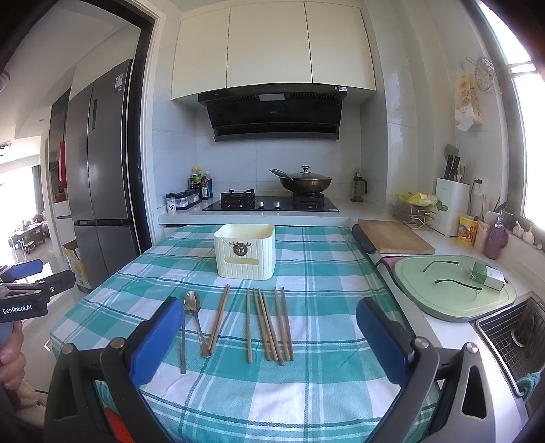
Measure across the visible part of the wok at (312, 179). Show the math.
True span ≈ 30.0 cm
Edge pixels: (279, 178), (331, 180)
Span in pixels = √((331 − 279)² + (180 − 178)²) = 52 px
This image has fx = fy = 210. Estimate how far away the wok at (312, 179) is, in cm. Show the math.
Depth = focal length × true span ÷ span in pixels = 210 × 30.0 ÷ 52 = 121.2 cm
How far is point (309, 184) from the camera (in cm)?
111.6
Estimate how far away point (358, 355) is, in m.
0.307
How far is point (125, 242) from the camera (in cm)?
111.2
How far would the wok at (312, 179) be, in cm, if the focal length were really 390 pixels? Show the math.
Depth = focal length × true span ÷ span in pixels = 390 × 30.0 ÷ 52 = 225.0 cm
